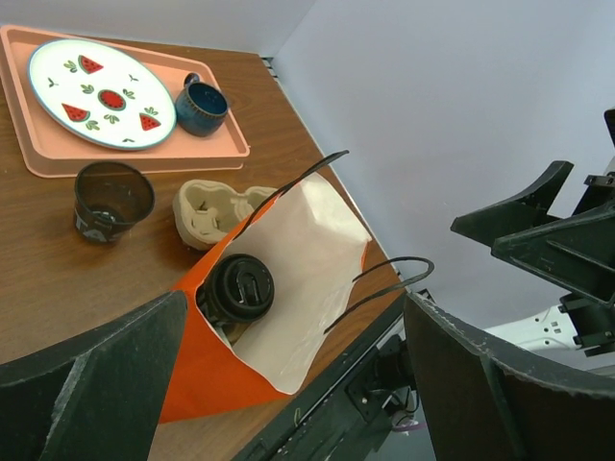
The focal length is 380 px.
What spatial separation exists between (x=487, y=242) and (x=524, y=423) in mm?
320

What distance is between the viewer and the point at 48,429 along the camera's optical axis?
6.9cm

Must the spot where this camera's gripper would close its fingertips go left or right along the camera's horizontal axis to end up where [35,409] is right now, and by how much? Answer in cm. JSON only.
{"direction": "left", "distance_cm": 4.1}

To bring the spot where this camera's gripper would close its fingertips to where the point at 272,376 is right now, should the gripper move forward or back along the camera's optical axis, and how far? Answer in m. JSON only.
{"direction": "forward", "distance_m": 0.177}

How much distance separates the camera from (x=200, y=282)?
270mm

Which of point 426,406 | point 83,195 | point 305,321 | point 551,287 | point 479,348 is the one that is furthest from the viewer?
point 551,287

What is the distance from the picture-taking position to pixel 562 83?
0.655 metres

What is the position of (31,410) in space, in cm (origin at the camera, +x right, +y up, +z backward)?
(-4.9, -3.1, -6.5)

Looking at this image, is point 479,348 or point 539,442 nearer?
point 539,442

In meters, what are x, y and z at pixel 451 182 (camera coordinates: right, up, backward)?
(0.303, 0.112, -0.825)

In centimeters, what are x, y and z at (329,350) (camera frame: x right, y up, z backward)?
(2.8, -20.8, -66.8)

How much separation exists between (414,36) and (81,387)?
2.881 feet

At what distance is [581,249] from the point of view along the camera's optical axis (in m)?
0.254

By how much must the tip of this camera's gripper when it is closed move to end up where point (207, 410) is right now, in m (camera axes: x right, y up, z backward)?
(-0.096, -0.148, -0.214)

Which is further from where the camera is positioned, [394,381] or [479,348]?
[394,381]

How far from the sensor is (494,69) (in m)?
0.713

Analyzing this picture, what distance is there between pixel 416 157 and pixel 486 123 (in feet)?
0.538

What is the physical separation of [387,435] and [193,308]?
539 mm

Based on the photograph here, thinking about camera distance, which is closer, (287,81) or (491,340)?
(491,340)

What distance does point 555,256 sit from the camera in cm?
25.7

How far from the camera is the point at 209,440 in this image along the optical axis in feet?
1.561

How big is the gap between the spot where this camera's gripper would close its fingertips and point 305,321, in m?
0.262

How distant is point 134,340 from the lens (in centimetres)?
10.2

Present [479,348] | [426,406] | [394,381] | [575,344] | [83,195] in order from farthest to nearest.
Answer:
[394,381] > [575,344] > [83,195] > [426,406] > [479,348]

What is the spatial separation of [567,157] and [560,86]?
12.5 cm

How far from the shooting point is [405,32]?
2.602ft

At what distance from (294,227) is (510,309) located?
0.604 meters
